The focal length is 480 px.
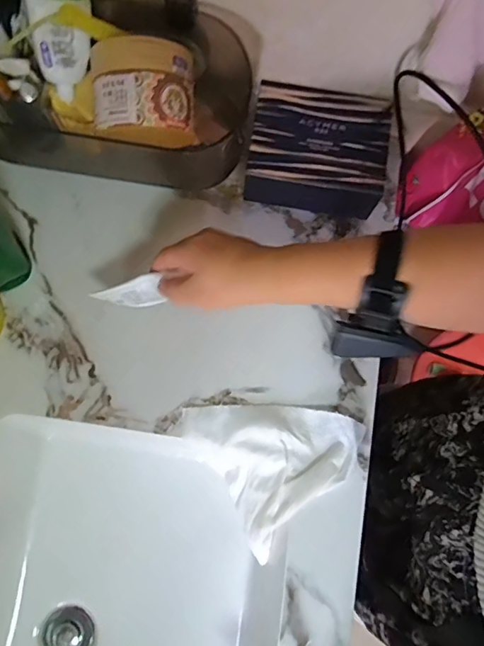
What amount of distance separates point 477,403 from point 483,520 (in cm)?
14.0

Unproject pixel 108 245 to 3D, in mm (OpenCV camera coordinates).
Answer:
(-155, -90, 552)

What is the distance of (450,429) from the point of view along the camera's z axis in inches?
18.45

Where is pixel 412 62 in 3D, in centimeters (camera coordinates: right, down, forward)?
(17.0, -25.9, 47.5)

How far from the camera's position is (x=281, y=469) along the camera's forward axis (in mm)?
503

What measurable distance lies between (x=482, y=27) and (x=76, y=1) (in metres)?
0.34

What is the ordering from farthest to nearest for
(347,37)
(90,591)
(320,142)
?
(90,591)
(320,142)
(347,37)

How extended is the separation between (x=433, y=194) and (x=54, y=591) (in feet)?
2.17

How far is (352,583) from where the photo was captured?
0.49m

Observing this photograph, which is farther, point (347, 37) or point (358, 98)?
point (358, 98)

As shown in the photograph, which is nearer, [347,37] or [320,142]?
[347,37]

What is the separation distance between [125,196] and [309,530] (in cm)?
42.4

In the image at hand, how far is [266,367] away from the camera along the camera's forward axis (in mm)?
527

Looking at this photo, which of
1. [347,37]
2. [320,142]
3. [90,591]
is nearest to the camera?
[347,37]

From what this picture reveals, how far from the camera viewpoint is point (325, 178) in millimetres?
510

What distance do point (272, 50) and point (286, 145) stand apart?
93 mm

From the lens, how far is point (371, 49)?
1.544 ft

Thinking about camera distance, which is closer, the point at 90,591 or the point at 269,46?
the point at 269,46

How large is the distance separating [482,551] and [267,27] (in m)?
0.49

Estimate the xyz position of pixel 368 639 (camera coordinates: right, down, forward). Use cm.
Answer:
(17.9, 44.7, 67.4)

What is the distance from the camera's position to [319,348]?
52.7cm

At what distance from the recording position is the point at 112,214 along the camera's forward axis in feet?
1.83

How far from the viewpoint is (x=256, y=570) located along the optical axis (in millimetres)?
548
